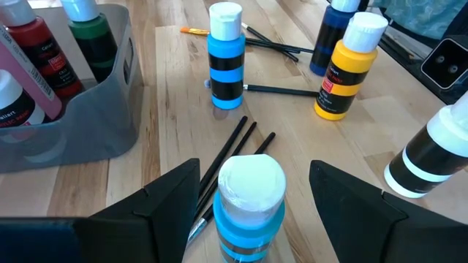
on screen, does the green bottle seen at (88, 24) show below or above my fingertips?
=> In the picture, the green bottle seen at (88, 24) is above the fingertips.
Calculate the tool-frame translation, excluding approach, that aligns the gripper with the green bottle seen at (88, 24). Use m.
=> 0.143 m to the left and 0.076 m up.
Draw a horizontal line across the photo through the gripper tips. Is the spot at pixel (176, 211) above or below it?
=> The spot at pixel (176, 211) appears below the gripper tips in the photo.
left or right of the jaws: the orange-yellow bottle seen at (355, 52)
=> From what I can see, right.
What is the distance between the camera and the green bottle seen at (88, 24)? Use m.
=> Estimated at 0.211 m.
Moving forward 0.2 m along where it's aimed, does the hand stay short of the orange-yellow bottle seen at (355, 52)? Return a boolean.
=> False
